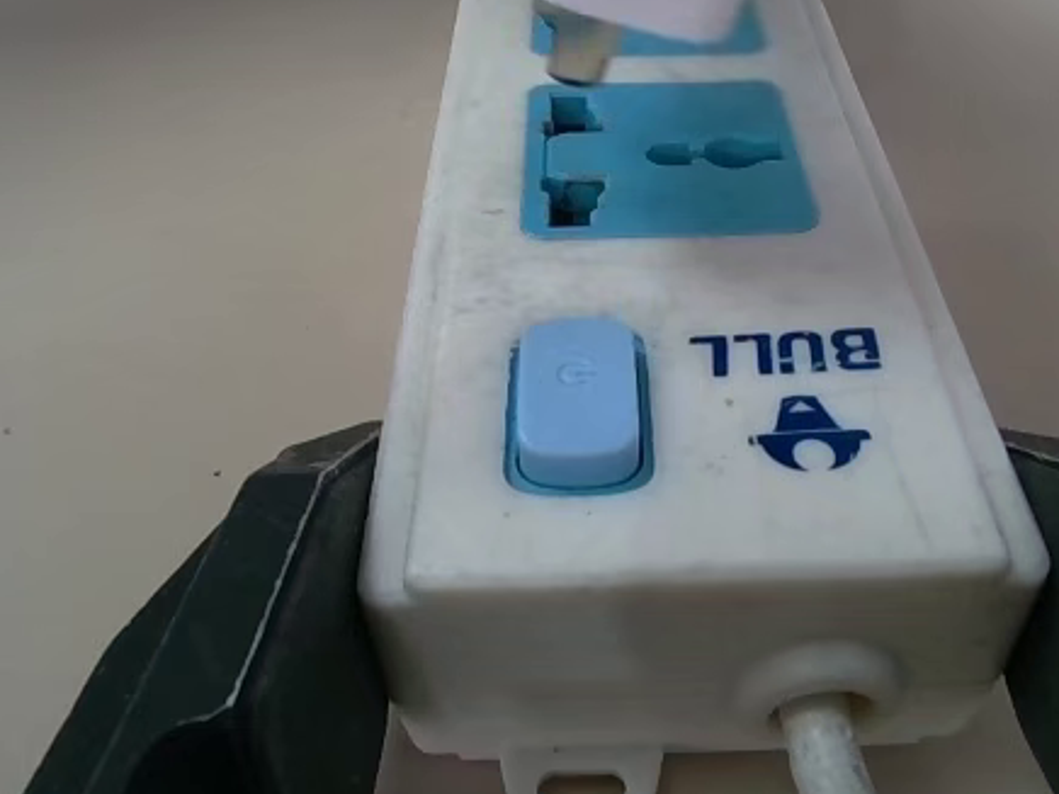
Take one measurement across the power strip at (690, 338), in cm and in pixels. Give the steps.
Actual size ≈ 5.7 cm
Opposite edges: (381, 444), (924, 258)
Size in the image = √((924 − 381)² + (444 − 258)²) = 574 px
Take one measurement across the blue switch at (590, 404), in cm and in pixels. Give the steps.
Actual size ≈ 1.1 cm
Opposite edges: (513, 404), (642, 404)
Size in the image = 642 − 513 = 129 px
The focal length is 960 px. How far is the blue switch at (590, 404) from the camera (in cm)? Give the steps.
Depth = focal length × actual size ÷ size in the image = 960 × 1.1 ÷ 129 = 8.2 cm
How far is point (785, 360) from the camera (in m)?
0.087
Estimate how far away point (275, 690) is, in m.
0.061
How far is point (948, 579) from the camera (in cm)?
7.3
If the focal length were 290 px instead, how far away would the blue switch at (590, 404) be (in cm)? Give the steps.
Depth = focal length × actual size ÷ size in the image = 290 × 1.1 ÷ 129 = 2.5 cm
